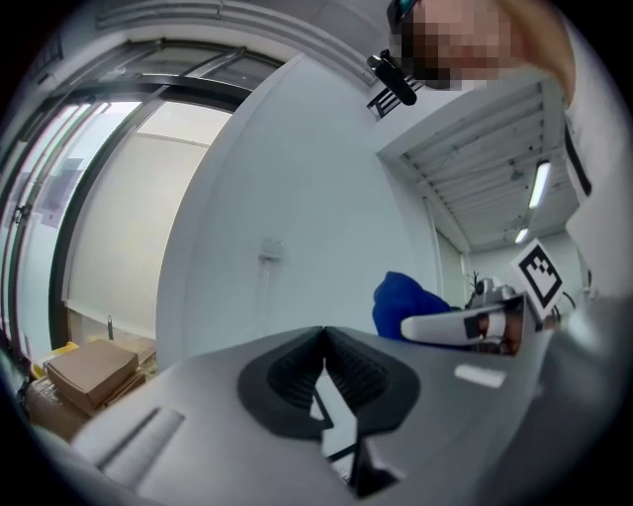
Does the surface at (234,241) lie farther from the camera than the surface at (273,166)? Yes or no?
no
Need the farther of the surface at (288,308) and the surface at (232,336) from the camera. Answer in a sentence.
Measured from the camera, the farther of the surface at (288,308) and the surface at (232,336) is the surface at (288,308).
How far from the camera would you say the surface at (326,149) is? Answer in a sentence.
The surface at (326,149) appears at a camera distance of 88.1 centimeters.
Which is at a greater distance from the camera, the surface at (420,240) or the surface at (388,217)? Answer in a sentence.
Ranking the surface at (420,240) and the surface at (388,217) by depth, the farther comes out as the surface at (420,240).
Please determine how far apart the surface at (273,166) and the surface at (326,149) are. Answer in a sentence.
The 3D distance between the surface at (273,166) and the surface at (326,149) comes to 45.3 centimeters.
